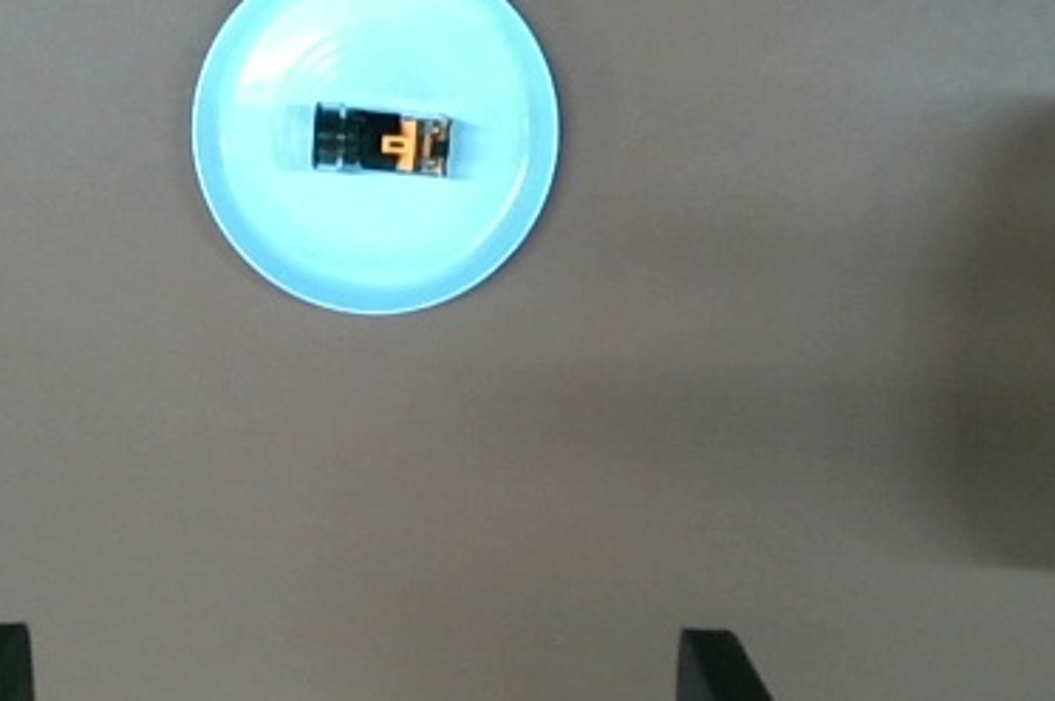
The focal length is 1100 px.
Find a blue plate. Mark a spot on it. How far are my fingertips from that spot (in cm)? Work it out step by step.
Where the fingertips would meet: pixel (356, 688), depth ~ 16.4 cm
Blue plate: pixel (490, 190), depth ~ 57.0 cm
Forward = object depth - fingertip depth = 57.0 - 16.4 = 40.6 cm
Right of the fingertips ~ 4.4 cm
Down from the fingertips ~ -10.6 cm
Distance = sqrt(forward**2 + right**2 + down**2) = sqrt(40.6**2 + 4.4**2 + (-10.6)**2) = 42.2 cm
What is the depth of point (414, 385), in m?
0.59
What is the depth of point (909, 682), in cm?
61.1
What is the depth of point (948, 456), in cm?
59.3
